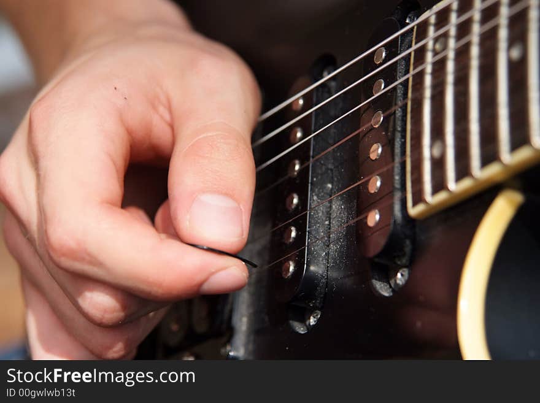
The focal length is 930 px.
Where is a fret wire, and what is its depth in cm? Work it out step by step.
Position in the image: (427, 115)
Opposite edges: (427, 202), (431, 16)
Apparent span = sqrt((431 - 427)**2 + (202 - 16)**2) = 186 px
Real span ~ 5.4 cm
Depth = focal length * real span / apparent span = 930 * 5.4 / 186 = 27.0 cm
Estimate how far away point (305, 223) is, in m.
0.32
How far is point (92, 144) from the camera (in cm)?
30.0
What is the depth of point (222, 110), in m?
0.33
